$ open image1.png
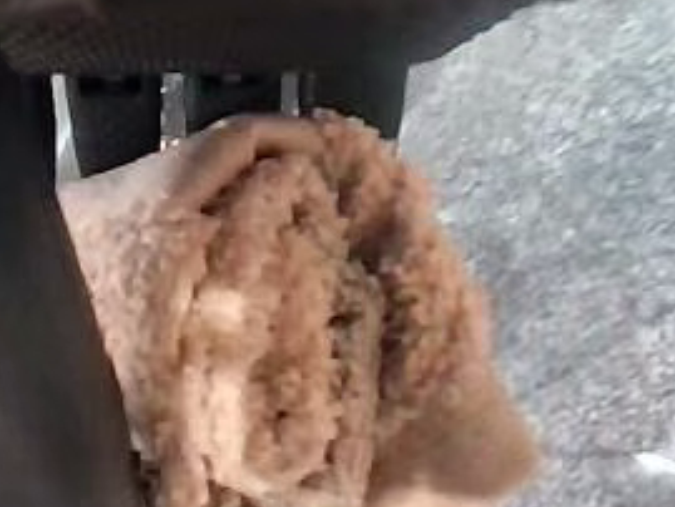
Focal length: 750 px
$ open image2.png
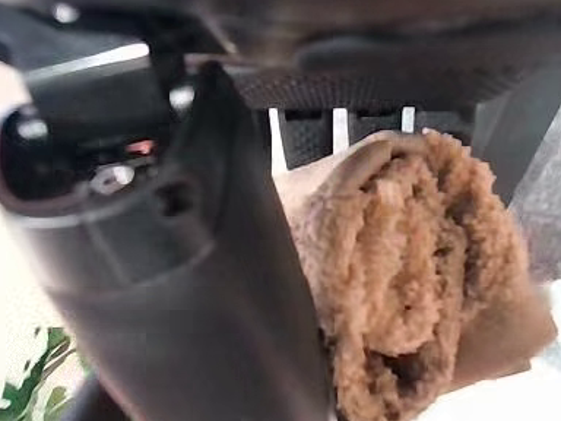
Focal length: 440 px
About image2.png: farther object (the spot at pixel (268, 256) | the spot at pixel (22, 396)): the spot at pixel (22, 396)
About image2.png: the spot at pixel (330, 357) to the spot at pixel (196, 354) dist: 1.2 inches
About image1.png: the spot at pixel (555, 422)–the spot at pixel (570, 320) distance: 2.6 inches
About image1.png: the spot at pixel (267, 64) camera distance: 3.1 inches
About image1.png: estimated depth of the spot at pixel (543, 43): 20.5 inches
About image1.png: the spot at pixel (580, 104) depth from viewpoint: 19.9 inches
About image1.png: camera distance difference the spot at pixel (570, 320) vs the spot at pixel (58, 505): 17.1 inches
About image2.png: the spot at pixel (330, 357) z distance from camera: 3.5 inches
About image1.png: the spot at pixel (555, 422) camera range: 20.2 inches
